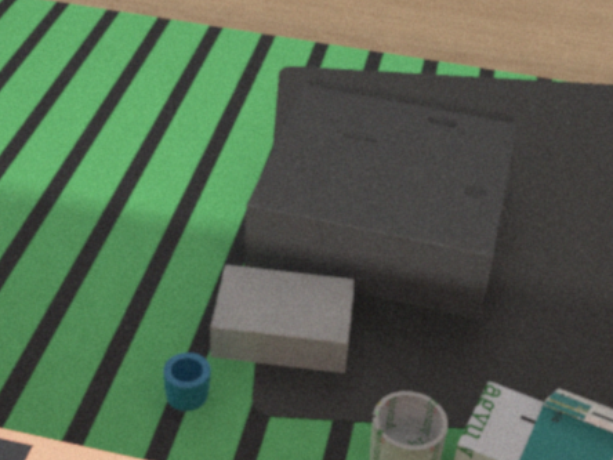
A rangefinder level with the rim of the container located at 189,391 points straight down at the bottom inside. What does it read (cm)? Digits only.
2
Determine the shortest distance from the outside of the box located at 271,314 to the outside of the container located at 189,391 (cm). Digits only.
2
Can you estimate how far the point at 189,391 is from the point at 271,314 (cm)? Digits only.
8
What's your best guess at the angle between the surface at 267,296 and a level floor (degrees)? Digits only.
0
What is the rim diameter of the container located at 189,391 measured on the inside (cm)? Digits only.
2
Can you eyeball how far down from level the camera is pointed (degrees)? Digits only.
40
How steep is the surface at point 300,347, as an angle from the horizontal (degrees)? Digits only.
90
